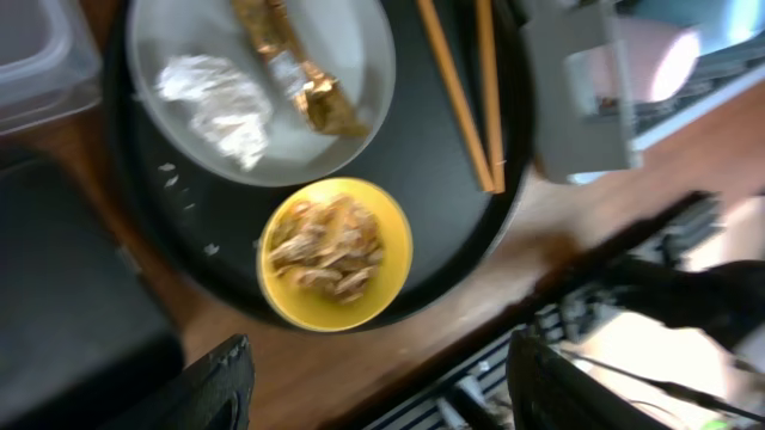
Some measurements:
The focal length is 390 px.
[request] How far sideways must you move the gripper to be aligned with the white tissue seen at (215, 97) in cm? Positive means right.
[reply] -11.3
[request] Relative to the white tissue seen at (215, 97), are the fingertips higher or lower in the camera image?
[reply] lower
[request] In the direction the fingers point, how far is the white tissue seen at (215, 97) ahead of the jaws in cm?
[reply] 19.8
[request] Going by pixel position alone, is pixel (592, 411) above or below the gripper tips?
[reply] below
